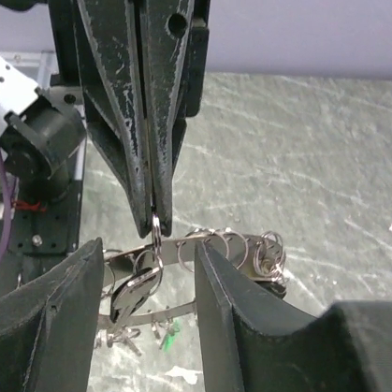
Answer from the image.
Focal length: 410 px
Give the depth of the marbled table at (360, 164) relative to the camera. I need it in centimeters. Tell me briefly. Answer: The distance from the camera to the marbled table at (360, 164) is 65.5 cm.
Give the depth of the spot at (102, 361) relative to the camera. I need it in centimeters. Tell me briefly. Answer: The distance from the camera to the spot at (102, 361) is 42.6 cm.
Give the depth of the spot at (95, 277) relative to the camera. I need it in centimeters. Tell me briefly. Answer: The distance from the camera to the spot at (95, 277) is 12.7 cm.
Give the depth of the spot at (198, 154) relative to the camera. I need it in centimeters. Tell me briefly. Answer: The distance from the camera to the spot at (198, 154) is 61.6 cm.
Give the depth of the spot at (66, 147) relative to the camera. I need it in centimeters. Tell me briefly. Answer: The distance from the camera to the spot at (66, 147) is 43.3 cm.
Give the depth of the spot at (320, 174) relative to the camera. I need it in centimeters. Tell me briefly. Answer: The distance from the camera to the spot at (320, 174) is 62.9 cm.
